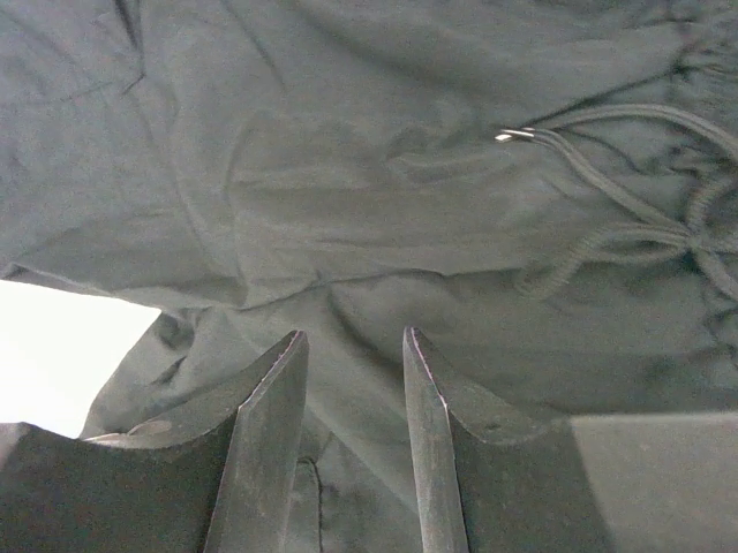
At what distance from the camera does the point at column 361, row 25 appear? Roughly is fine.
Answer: about 21 cm
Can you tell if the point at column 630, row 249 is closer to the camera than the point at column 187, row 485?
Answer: no
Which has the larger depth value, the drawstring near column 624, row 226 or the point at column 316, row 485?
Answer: the point at column 316, row 485
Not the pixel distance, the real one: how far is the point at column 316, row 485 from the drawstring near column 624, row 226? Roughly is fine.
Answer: about 22 cm
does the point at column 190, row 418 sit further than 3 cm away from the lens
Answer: yes
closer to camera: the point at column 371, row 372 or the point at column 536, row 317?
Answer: the point at column 536, row 317
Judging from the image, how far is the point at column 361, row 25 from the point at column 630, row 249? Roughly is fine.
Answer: about 15 cm
